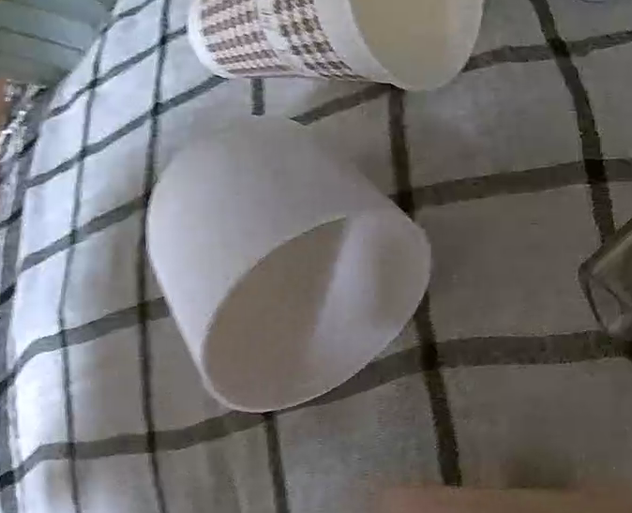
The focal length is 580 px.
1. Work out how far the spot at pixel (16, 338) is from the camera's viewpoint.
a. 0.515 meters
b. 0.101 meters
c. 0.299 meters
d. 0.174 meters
c. 0.299 meters
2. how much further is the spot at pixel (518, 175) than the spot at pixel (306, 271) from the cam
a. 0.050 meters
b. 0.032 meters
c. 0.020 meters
b. 0.032 meters
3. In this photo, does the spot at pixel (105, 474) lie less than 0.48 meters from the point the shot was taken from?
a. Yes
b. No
a. Yes
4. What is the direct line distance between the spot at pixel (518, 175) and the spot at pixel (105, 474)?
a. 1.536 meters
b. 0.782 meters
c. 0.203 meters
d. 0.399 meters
c. 0.203 meters
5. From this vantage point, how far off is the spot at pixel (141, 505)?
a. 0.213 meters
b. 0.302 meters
a. 0.213 meters
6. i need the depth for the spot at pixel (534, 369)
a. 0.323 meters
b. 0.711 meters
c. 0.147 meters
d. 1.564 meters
c. 0.147 meters
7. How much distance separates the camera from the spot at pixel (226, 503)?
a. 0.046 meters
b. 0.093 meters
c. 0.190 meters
c. 0.190 meters
